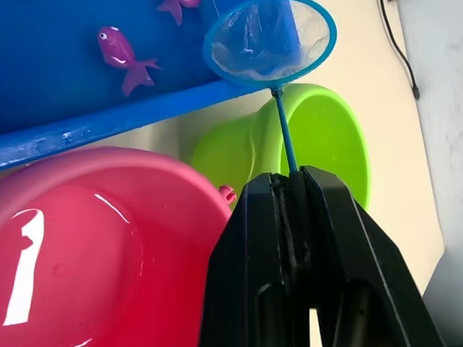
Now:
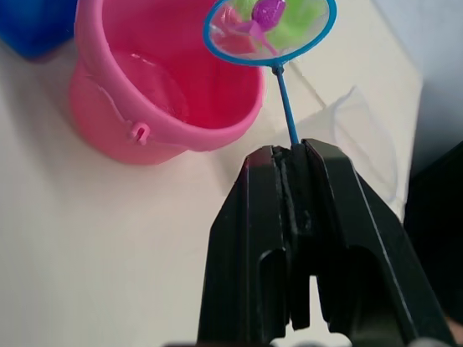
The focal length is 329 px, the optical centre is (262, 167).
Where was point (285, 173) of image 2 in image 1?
on the gripper
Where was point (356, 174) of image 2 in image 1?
on the gripper
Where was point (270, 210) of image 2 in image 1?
on the gripper
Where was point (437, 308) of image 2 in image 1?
on the gripper
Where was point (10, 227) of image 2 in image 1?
out of view
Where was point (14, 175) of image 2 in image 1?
out of view
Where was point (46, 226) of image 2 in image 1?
out of view
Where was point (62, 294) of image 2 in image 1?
out of view
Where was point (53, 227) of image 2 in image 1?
out of view
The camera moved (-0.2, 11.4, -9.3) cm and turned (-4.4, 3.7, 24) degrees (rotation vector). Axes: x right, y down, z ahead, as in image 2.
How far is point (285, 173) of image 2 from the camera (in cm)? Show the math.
Same point in image 1: it moves with the camera, so can't triangulate
Depth: about 7.6 cm
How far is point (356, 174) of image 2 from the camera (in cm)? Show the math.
Same point in image 1: it moves with the camera, so can't triangulate
Depth: about 7.0 cm
